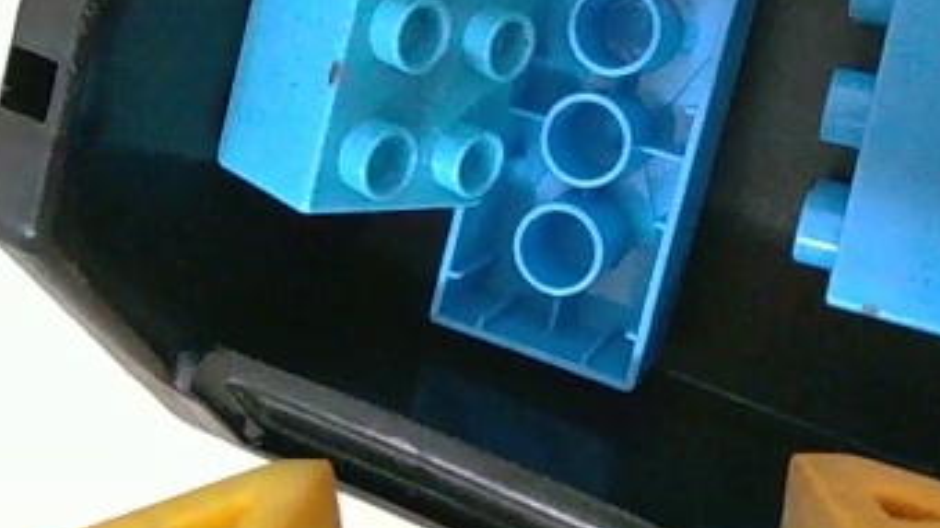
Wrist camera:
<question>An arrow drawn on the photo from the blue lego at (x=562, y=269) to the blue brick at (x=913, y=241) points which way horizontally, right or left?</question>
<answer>right</answer>
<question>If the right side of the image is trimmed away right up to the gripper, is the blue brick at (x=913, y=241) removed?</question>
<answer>yes</answer>
